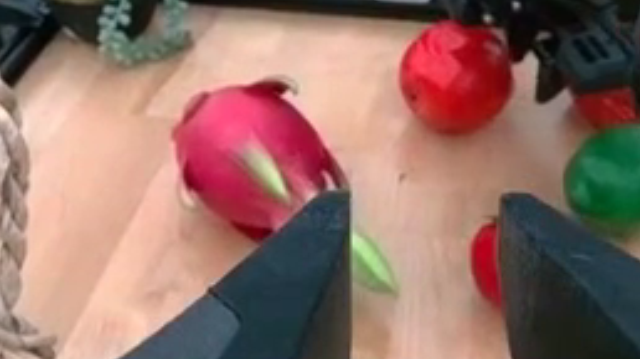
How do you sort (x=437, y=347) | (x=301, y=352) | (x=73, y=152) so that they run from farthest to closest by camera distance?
(x=73, y=152) → (x=437, y=347) → (x=301, y=352)

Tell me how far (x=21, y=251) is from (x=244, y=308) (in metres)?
0.19

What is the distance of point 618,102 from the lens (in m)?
0.56

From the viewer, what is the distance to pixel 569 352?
8.0cm

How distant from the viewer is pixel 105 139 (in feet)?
2.04

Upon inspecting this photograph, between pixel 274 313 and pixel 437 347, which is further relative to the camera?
pixel 437 347

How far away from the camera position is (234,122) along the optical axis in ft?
1.62

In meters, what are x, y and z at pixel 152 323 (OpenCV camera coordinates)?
(-0.101, 0.086, 0.502)

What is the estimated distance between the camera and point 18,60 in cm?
68.4

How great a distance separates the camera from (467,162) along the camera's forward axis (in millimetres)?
578

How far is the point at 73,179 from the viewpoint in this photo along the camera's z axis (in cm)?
59.4

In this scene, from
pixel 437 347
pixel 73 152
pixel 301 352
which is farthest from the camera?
pixel 73 152

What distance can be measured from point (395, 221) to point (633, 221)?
15.1 cm

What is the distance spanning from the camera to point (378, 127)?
24.03 inches

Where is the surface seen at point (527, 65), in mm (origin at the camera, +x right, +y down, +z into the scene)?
(168, -93, 639)

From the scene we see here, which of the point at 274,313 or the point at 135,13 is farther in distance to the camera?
the point at 135,13

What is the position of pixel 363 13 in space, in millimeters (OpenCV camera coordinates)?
(39, -150, 709)

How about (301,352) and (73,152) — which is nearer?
(301,352)

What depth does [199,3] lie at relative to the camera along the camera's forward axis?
2.446 ft

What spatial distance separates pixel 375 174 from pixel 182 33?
0.749 ft

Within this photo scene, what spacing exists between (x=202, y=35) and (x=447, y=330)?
36.4 cm

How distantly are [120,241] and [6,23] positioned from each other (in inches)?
11.00

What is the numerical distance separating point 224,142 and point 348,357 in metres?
0.40
